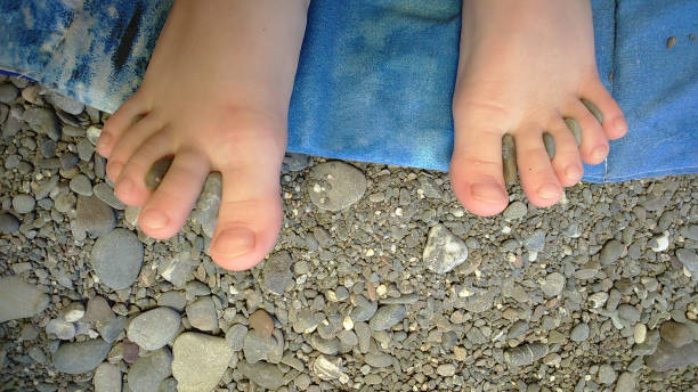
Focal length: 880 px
Tell me the distance from the camera to the pebble located at (118, 258). I need it in cm. Digits only. -> 45.0
What distance is the spot at (577, 27) from the camera at? I need it in cm. Digits only. -> 44.6
How far is the spot at (577, 27) away from the spot at (58, 313)? I need it in cm. Digits only. -> 30.0
Let me know whether the spot at (342, 113) is farther from the camera than 93 centimetres. -> no
Where along the depth axis is the spot at (541, 315), counting from the camera? I need it in cm. Digits only. -> 47.5
I'd like to know the distance between the pebble located at (118, 258) and the spot at (342, 113). I need it in cm. Digits only. -> 13.6
